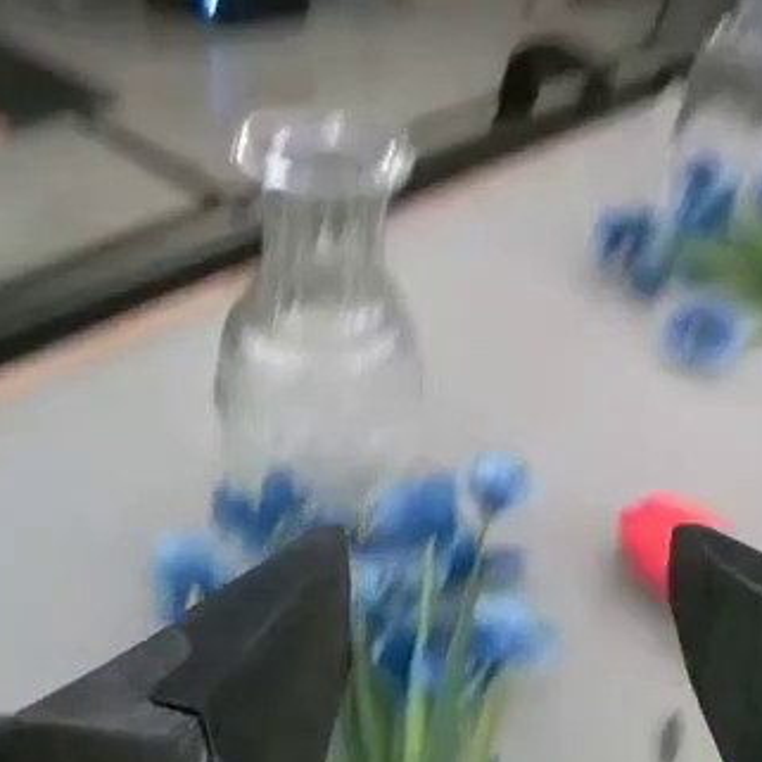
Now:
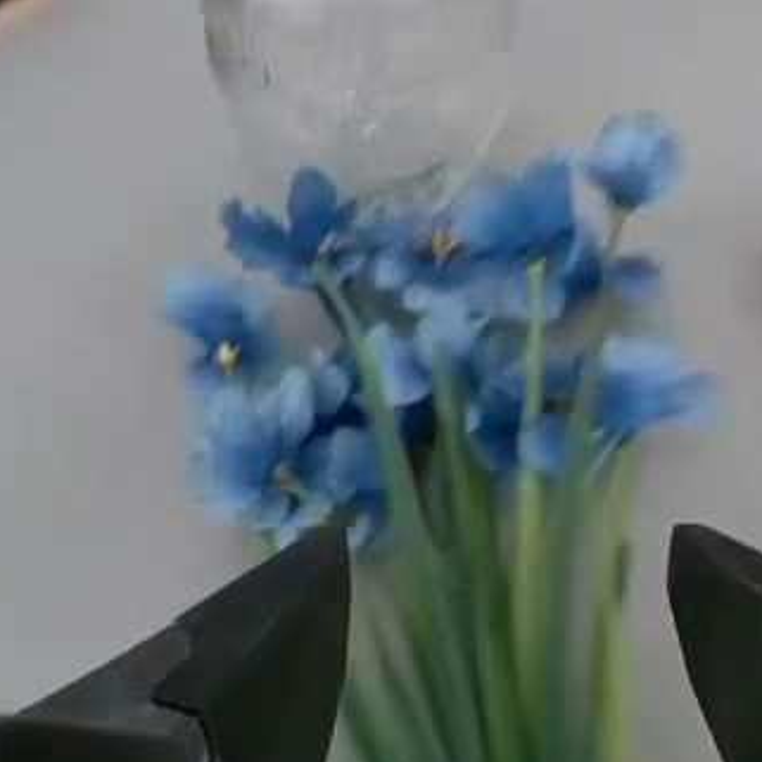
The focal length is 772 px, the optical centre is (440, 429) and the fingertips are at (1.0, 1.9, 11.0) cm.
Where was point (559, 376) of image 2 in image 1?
[442, 626]
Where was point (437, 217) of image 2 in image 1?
[361, 513]
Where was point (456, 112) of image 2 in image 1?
[382, 445]
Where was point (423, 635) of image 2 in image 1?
out of view
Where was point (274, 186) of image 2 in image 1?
[247, 476]
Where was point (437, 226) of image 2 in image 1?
[361, 518]
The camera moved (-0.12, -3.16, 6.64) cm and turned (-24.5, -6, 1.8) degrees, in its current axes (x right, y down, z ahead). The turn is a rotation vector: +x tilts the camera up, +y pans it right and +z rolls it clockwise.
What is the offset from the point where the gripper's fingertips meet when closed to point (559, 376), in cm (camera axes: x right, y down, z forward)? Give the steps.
In image 1: (442, 626)
Lens distortion: small
Without the rotation = (442, 626) rotated by (24.5, 6, -1.8) degrees = (525, 289)
Parallax in y = 289 - 376 = -87 px
Pixels from centre = 289 - 429 = -140 px
Depth = (focal length × move down - pixels from centre × move ahead) / parallax = (772 × (-3.16) - (-140) × 6.64) / (-87) = (-2439.52 - (-929.6)) / (-87) = -1509.92 / (-87) = 17.4 cm
Right of the camera = (x - centre x) × depth / focal length = (559 - 440) × 17.4 / 772 = 2.7 cm
Down from the camera = (y - centre y) × depth / focal length = (376 - 429) × 17.4 / 772 = -1.2 cm
From the fingertips = (right, down, depth) - fingertips = (2.7, -1.2, 17.4) - (1.0, 1.9, 11.0) = (1.7, -3.1, 6.4) cm
If I closed now, would that point be between the fingertips? no
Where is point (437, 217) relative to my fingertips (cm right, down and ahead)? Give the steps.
In image 1: (361, 513)
Lens distortion: small
Without the rotation = (361, 513) rotated by (24.5, 6, -1.8) degrees = (439, 175)
Parallax in y = 175 - 217 = -42 px
Pixels from centre = 175 - 429 = -254 px
Depth = (focal length × move down - pixels from centre × move ahead) / parallax = (772 × (-3.16) - (-254) × 6.64) / (-42) = (-2439.52 - (-1686.56)) / (-42) = -752.96 / (-42) = 17.9 cm
Right of the camera = (x - centre x) × depth / focal length = (437 - 440) × 17.9 / 772 = -0.1 cm
Down from the camera = (y - centre y) × depth / focal length = (217 - 429) × 17.9 / 772 = -4.9 cm
From the fingertips = (right, down, depth) - fingertips = (-0.1, -4.9, 17.9) - (1.0, 1.9, 11.0) = (-1.1, -6.8, 6.9) cm
If I closed now, would that point be between the fingertips? no
